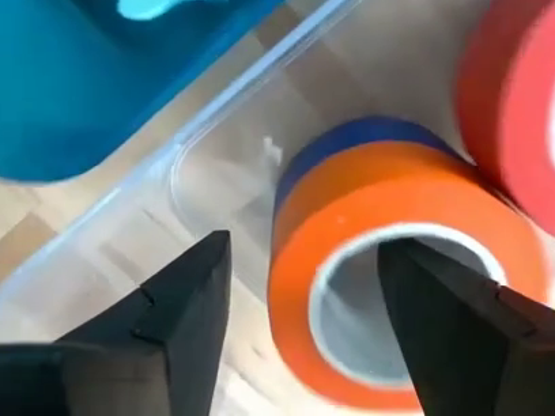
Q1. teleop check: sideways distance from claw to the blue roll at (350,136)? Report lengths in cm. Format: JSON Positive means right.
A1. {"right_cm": 1.0}

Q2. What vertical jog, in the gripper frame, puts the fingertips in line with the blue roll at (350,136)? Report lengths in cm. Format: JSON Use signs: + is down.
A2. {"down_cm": -2.4}

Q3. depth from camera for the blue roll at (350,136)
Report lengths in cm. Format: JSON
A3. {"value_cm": 11.4}

